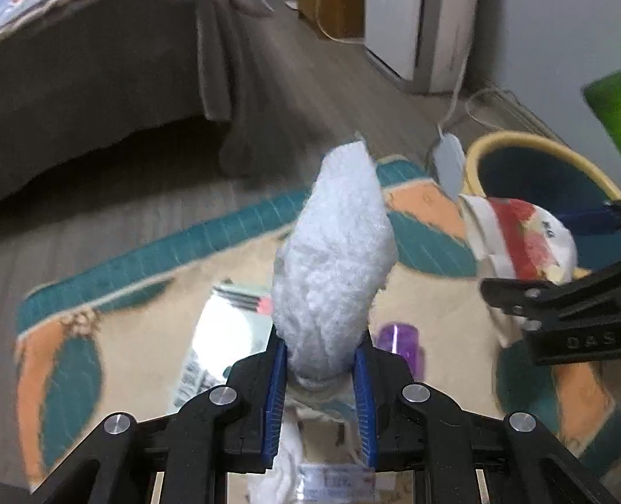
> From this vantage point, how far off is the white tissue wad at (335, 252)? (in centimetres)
12.2 cm from the camera.
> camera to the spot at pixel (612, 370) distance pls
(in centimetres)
It's roughly 22.5 cm from the lens.
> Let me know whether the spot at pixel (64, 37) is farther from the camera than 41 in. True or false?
False.
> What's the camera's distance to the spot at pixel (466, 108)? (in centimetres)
It's 97.0 cm away.
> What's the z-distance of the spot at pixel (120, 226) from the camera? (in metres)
About 0.699 m from the camera.
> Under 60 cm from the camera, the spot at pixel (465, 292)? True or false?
True.
